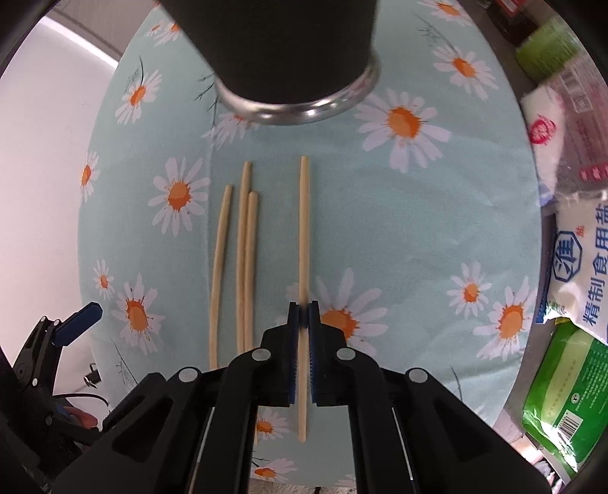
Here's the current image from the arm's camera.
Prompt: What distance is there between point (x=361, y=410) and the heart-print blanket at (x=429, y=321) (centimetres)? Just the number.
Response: Can't see any heart-print blanket.

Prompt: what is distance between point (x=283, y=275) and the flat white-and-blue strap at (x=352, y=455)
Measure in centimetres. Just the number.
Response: No flat white-and-blue strap in this image.

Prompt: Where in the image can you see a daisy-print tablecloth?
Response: (x=399, y=227)

